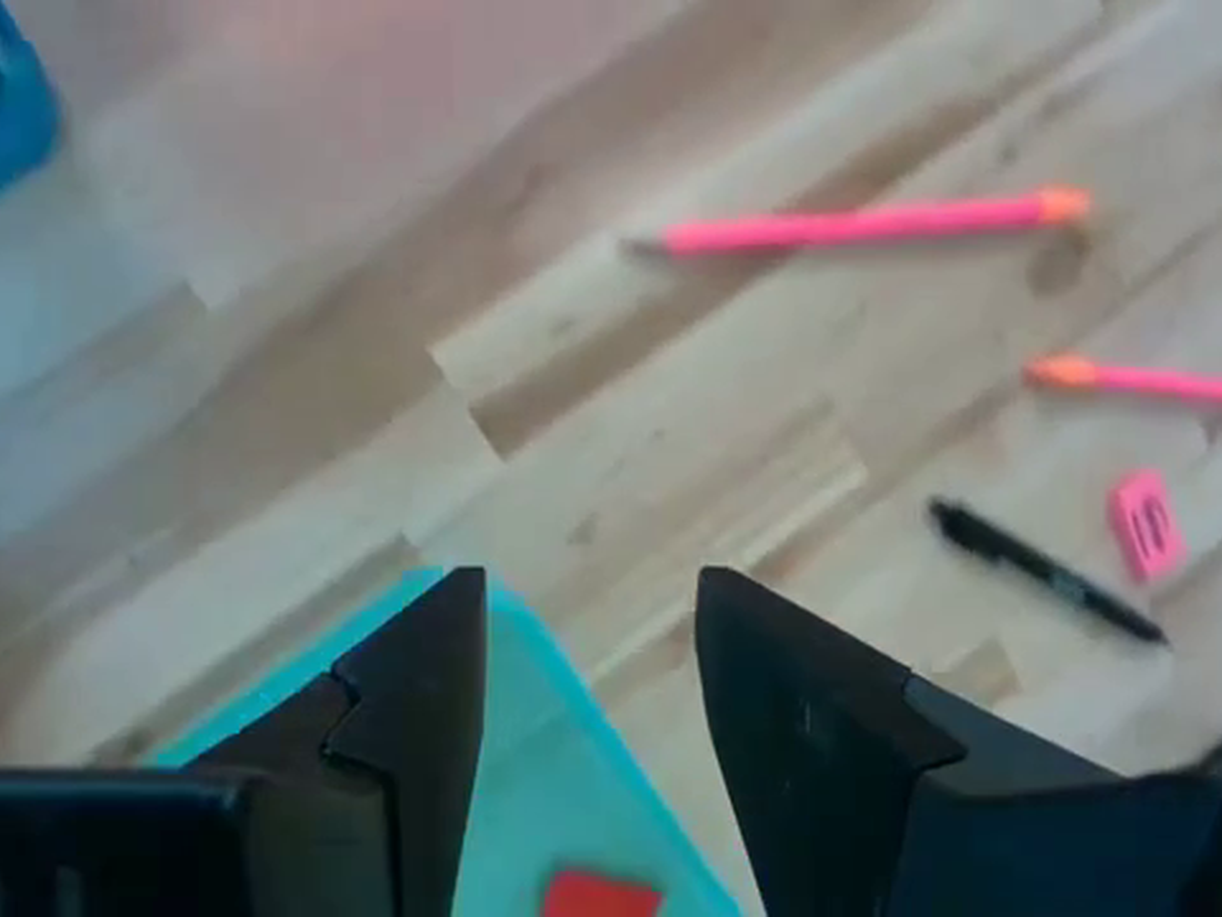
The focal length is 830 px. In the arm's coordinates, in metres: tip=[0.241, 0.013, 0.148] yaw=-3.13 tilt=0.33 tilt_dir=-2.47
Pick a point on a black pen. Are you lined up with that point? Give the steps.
Black pen: at (968, 531)
Going straight down, the gripper lands at: (431, 450)
Error right in the picture ≈ 0.213 m
Error up in the picture ≈ -0.039 m
Picture right, in the arm's axes = (cos(yaw), sin(yaw)) = (cos(-3.13), sin(-3.13)) = (-1.000, -0.012)
Picture up, in the arm's axes = (-sin(yaw), cos(yaw)) = (0.012, -1.000)
Move = error right × picture right + error up × picture up = 0.213 × (-1.000, -0.012) + (-0.039) × (0.012, -1.000) = (-0.213, 0.036) m
New position = tip + move = (0.241, 0.013) + (-0.213, 0.036) = (0.028, 0.049) m
Distance to move = √((-0.213)² + 0.036²) = 0.216 m
Lined up (within 0.02 m)? 0.216 ≥ 0.02, so no
